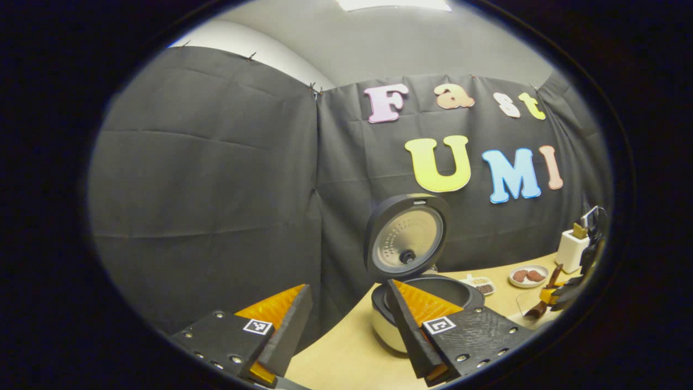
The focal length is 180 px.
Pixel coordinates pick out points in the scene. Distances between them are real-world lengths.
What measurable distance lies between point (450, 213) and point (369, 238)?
234 mm

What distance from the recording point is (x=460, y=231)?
0.737 m

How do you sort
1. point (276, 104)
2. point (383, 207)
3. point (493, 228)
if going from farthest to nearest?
point (276, 104)
point (493, 228)
point (383, 207)

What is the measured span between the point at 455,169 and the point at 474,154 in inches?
6.61

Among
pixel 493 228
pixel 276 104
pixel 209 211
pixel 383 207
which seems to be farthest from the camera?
pixel 276 104

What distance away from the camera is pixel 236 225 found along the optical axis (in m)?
0.600

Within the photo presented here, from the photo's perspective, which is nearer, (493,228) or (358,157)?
(493,228)

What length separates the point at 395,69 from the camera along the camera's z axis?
1980mm

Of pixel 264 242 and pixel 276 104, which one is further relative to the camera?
pixel 276 104

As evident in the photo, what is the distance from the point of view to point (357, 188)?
0.973 m

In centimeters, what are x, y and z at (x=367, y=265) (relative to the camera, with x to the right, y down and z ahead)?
(5.4, 20.5, 41.6)

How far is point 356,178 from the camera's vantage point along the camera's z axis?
988mm

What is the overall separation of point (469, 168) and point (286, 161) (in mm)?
970

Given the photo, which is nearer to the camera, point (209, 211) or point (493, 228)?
point (209, 211)

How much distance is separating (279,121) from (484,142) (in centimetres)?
118.0

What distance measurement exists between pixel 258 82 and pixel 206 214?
877mm

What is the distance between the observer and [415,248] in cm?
44.9

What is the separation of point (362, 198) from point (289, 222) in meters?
0.411

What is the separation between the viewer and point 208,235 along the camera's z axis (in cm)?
48.9

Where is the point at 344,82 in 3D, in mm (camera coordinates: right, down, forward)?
(-51, -2285, 2540)

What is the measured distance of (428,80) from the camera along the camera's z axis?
91.8 centimetres

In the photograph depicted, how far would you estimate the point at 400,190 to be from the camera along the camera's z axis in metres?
0.877

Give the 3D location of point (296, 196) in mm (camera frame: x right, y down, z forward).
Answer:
(-268, 7, 919)
